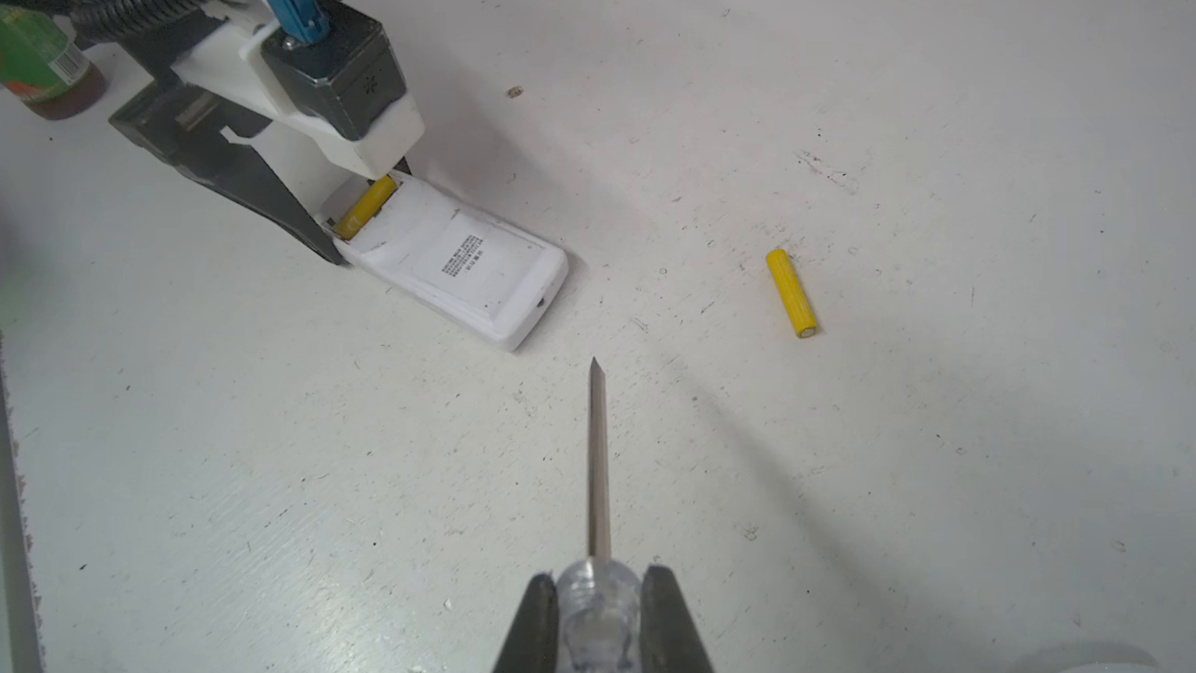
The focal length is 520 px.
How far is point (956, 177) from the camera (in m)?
0.283
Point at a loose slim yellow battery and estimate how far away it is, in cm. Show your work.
Position in the image: (793, 292)
Edge pixels: (773, 250), (810, 335)
Size in pixels = √((810 − 773)² + (335 − 250)²) = 93 px
Physical size ≈ 4.4 cm
Distance from the camera = focal length × physical size ÷ size in pixels = 520 × 4.4 ÷ 93 = 24.6 cm
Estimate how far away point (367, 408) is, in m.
0.248
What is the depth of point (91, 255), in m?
0.329
